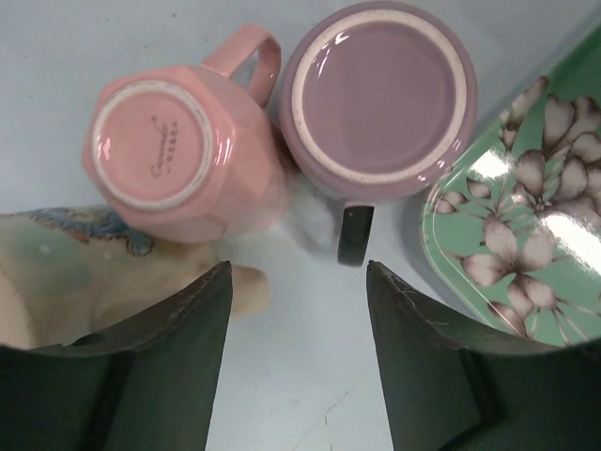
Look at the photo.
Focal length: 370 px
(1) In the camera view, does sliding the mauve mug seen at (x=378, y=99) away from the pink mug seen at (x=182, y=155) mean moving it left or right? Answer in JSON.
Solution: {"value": "right"}
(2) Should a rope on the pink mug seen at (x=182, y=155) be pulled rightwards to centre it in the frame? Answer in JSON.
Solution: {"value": "yes"}
